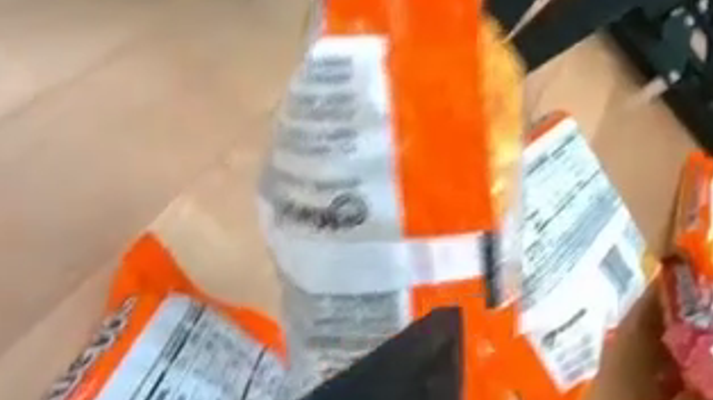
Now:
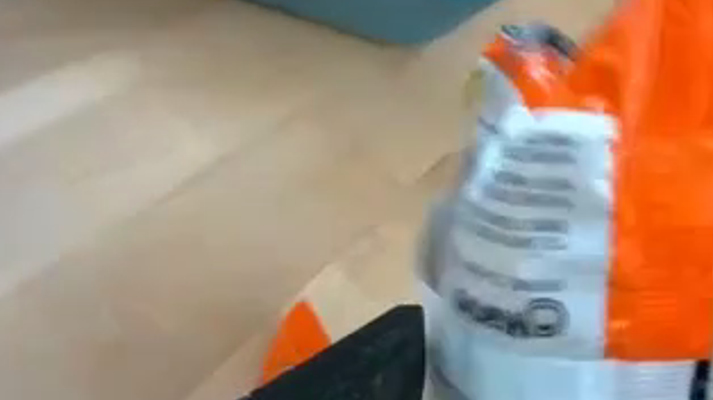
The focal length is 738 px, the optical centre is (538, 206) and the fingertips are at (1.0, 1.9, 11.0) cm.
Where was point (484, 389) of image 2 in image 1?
[312, 275]
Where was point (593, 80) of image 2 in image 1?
[359, 5]
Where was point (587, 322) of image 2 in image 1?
[386, 210]
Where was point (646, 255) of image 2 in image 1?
[427, 150]
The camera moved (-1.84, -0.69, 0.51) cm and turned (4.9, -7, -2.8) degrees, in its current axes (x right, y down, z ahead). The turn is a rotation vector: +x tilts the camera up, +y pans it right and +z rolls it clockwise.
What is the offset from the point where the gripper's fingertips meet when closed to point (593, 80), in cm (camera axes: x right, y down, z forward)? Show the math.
Same point in image 1: (359, 5)
Lens distortion: small
With the camera's turn undone = (359, 5) rotated by (-4.9, 7, 2.8) degrees = (463, 69)
Shift in x = 463 - 593 = -130 px
Pixels from centre = 463 - 538 = -75 px
Depth = (focal length * move right - pixels from centre * move ahead) / shift = (738 * (-1.84) - (-75) * 0.51) / (-130) = (-1357.92 - (-38.25)) / (-130) = -1319.67 / (-130) = 10.2 cm
Right of the camera = (x - centre x) * depth / focal length = (593 - 538) * 10.2 / 738 = 0.8 cm
Down from the camera = (y - centre y) * depth / focal length = (80 - 206) * 10.2 / 738 = -1.7 cm
Offset = (right, down, depth) - fingertips = (0.8, -1.7, 10.2) - (1.0, 1.9, 11.0) = (-0.2, -3.6, -0.8) cm
Would closing now pinch that exact spot? no
